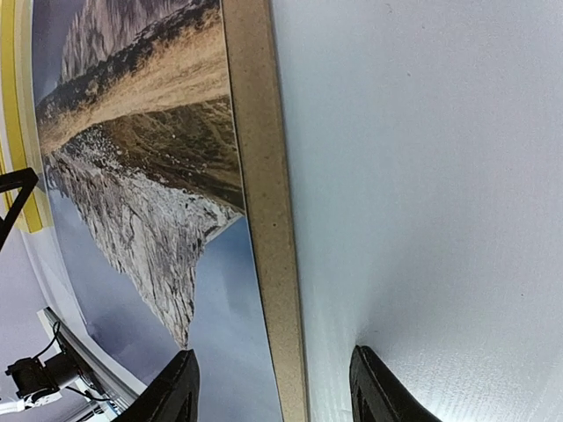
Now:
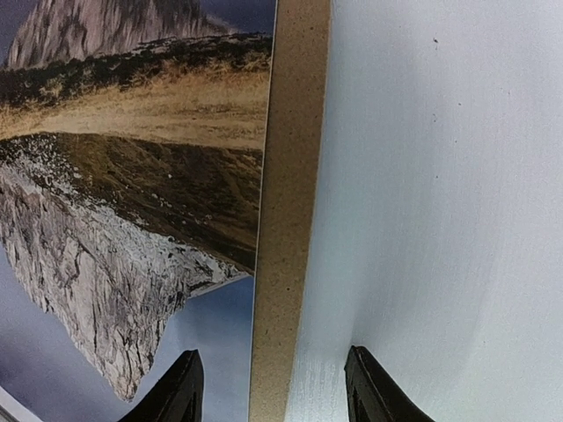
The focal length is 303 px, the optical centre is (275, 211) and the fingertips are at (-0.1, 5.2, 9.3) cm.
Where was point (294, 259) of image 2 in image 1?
[273, 193]
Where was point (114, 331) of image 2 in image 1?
[164, 281]
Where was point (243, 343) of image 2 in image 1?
[252, 283]
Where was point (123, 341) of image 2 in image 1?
[171, 290]
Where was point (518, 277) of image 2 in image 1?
out of view
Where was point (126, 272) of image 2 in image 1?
[162, 227]
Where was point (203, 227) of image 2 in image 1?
[203, 175]
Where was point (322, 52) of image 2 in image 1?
out of view
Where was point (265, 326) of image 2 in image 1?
[264, 266]
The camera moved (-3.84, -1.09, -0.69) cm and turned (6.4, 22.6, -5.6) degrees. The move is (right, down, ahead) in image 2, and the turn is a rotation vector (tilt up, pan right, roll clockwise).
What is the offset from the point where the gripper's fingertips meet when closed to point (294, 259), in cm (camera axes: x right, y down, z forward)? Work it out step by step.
In image 1: (273, 193)
Lens distortion: small
Corrected for the turn = (273, 193) rotated by (-6.4, -22.6, 5.6) degrees = (147, 221)
Disparity in x = 147 - 294 = -147 px
Pixels from centre = 147 - 275 = -128 px
Depth = (focal length * move right - pixels from centre * move ahead) / disparity = (303 * (-3.84) - (-128) * (-0.69)) / (-147) = (-1163.52 - 88.32) / (-147) = -1251.84 / (-147) = 8.5 cm
Right of the camera = (x - centre x) * depth / focal length = (294 - 275) * 8.5 / 303 = 0.5 cm
Down from the camera = (y - centre y) * depth / focal length = (259 - 211) * 8.5 / 303 = 1.3 cm
Offset = (right, down, depth) - fingertips = (0.5, 1.3, 8.5) - (-0.1, 5.2, 9.3) = (0.6, -3.9, -0.8) cm
Between the fingers? no
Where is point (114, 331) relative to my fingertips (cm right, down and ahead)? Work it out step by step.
In image 1: (164, 281)
Lens distortion: too large to triangulate
Estimated depth: about 11.1 cm
Right of the camera: about -6.9 cm
Down from the camera: about 5.2 cm
Offset = (right, down, depth) - fingertips = (-6.9, 5.2, 11.1) - (-0.1, 5.2, 9.3) = (-6.8, 0.0, 1.8) cm
Between the fingers? no
